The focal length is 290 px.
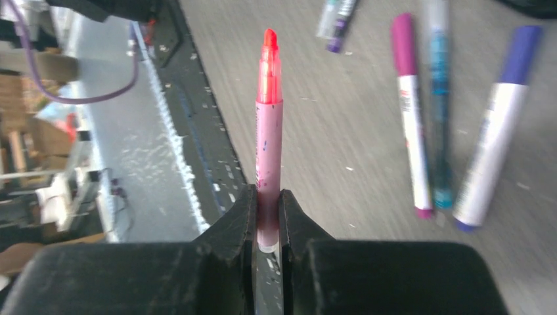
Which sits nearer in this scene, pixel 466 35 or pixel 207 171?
pixel 466 35

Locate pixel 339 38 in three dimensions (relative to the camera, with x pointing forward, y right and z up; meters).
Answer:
(0.230, 0.052, 0.100)

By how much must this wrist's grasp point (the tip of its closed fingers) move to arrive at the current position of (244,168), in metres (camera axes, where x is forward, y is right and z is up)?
(0.184, -0.033, 0.009)

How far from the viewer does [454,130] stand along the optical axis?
0.185 metres

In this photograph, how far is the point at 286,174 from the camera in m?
0.291

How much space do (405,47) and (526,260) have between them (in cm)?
15.1

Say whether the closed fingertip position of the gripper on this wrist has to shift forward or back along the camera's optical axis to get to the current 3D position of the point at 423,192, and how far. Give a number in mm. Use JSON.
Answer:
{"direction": "forward", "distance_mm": 45}

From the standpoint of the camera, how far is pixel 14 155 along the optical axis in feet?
9.962

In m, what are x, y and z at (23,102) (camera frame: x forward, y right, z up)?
(3.210, -2.877, 0.674)

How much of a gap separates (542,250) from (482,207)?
1.43 inches

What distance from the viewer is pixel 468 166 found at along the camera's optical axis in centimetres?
18.2

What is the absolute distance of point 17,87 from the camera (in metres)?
3.212

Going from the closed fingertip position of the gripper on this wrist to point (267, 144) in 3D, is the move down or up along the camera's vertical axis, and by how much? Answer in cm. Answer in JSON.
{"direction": "up", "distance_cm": 2.5}

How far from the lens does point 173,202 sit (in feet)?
1.495

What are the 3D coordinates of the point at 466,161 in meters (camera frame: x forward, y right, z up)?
(0.183, 0.124, 0.000)

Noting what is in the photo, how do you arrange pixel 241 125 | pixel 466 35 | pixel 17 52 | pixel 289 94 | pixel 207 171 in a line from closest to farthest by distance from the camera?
pixel 466 35 → pixel 289 94 → pixel 241 125 → pixel 207 171 → pixel 17 52

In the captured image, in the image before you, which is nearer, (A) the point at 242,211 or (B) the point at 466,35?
(A) the point at 242,211

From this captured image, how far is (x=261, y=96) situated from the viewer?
4.27 inches

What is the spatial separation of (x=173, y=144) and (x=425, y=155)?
1.175 ft

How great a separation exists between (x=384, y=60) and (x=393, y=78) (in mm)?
16

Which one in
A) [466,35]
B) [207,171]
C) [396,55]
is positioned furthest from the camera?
[207,171]

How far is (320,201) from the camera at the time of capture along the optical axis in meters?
0.265

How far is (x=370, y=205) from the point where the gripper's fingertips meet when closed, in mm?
116

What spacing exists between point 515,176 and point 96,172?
0.805 meters

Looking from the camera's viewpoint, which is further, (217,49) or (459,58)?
(217,49)

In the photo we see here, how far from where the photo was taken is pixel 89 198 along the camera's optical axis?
0.771 m

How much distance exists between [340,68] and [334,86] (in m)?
0.016
